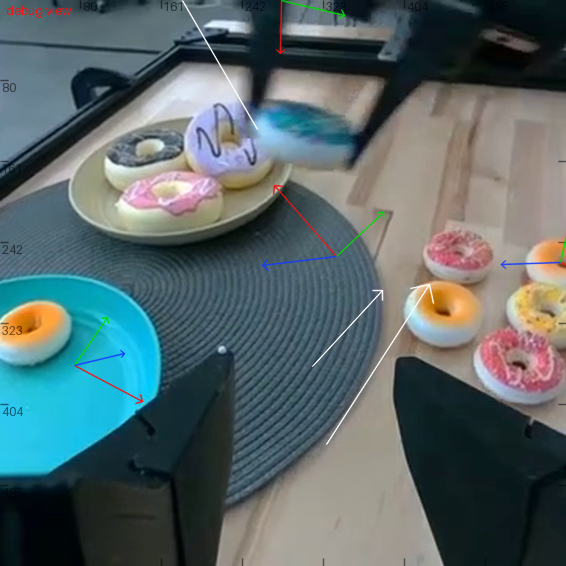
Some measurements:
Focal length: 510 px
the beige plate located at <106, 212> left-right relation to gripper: Left
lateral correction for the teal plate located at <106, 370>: Left
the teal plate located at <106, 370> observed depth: 32.0cm
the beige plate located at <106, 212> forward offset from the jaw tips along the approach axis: 33.7cm
